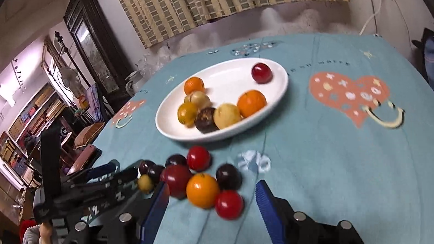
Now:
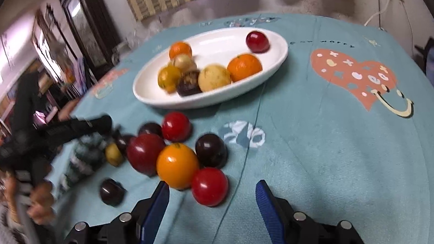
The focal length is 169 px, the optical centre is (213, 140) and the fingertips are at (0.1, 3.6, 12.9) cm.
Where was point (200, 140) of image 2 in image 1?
[219, 170]
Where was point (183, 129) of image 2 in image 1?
[205, 161]
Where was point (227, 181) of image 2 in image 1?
[242, 200]
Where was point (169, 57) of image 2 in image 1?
[185, 92]
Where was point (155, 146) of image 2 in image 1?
[184, 176]
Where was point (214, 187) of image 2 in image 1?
[232, 204]
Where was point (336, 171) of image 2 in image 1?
[329, 187]
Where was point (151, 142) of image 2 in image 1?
[180, 172]
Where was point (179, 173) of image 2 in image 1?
[204, 196]
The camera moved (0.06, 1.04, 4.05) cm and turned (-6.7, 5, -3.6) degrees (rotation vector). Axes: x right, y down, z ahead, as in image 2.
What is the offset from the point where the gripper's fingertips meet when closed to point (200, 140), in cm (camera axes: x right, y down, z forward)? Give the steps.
Same point in image 1: (219, 170)
Lens distortion: small
With the camera's turn undone = (219, 170) rotated by (6.7, -5, 3.6) degrees = (203, 150)
Shift in y = 150 − 140 = 10 px
Pixels from centre = 150 − 140 = 10 px
Depth = (focal length × move down − pixels from centre × move ahead) / shift = (169 × 1.04 − 10 × 4.05) / 10 = (175.76 − 40.5) / 10 = 135.26 / 10 = 13.5 cm
Right of the camera = (x − centre x) × depth / focal length = (200 − 213) × 13.5 / 169 = -1.0 cm
Down from the camera = (y − centre y) × depth / focal length = (140 − 140) × 13.5 / 169 = 0.0 cm
From the fingertips = (right, down, depth) − fingertips = (-1.0, 0.0, 13.5) − (0.1, 3.6, 12.9) = (-1.1, -3.6, 0.6) cm
Between the fingers? no
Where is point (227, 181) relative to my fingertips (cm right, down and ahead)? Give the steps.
Same point in image 1: (242, 200)
Lens distortion: small
With the camera's turn undone = (242, 200) rotated by (6.7, -5, 3.6) degrees = (223, 179)
Shift in x = 223 − 227 = -4 px, too small to triangulate
Depth ≈ 12.7 cm
Right of the camera = (x − centre x) × depth / focal length = (227 − 213) × 12.7 / 169 = 1.1 cm
Down from the camera = (y − centre y) × depth / focal length = (181 − 140) × 12.7 / 169 = 3.1 cm
From the fingertips = (right, down, depth) − fingertips = (1.1, 3.1, 12.7) − (0.1, 3.6, 12.9) = (1.0, -0.5, -0.2) cm
Between the fingers? yes
